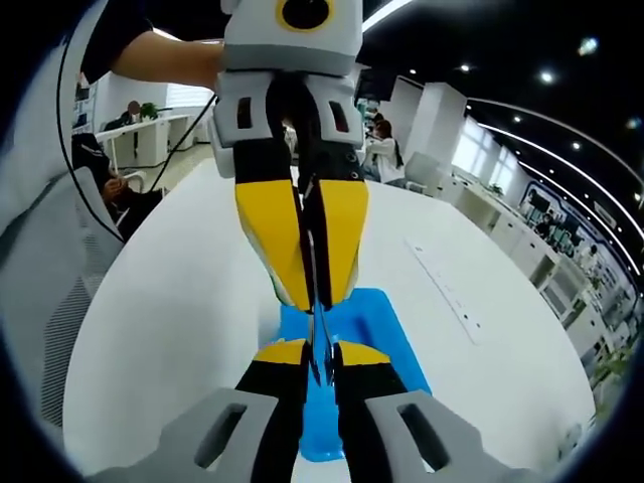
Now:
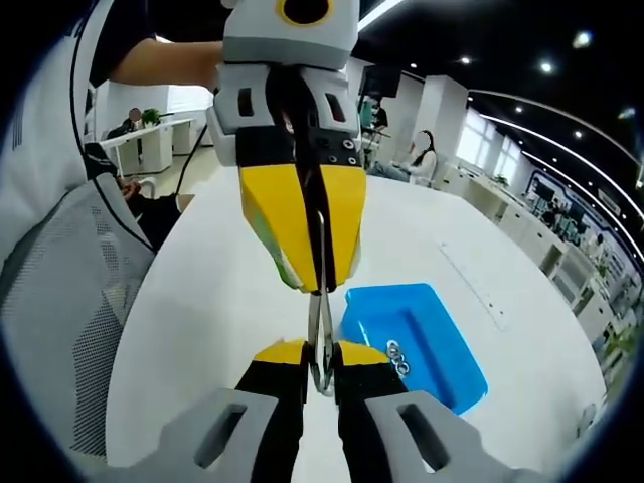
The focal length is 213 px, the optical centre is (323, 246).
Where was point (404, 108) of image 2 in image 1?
[400, 113]
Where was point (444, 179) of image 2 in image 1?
[437, 186]
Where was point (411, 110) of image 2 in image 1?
[407, 115]
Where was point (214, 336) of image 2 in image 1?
[160, 323]
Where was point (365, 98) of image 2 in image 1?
[360, 100]
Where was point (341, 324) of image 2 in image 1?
[282, 324]
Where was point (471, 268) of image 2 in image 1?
[448, 275]
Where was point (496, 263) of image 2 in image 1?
[478, 271]
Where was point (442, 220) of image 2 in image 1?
[422, 225]
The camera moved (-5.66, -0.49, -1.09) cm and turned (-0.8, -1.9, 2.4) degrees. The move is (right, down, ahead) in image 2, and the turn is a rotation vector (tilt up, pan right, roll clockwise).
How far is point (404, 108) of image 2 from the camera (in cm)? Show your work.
Match in image 1: (400, 113)
Lens distortion: too large to triangulate
Estimated depth ≈ 376.3 cm
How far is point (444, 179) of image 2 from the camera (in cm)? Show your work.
Match in image 1: (437, 186)
Lens distortion: too large to triangulate
Estimated depth ≈ 317.1 cm
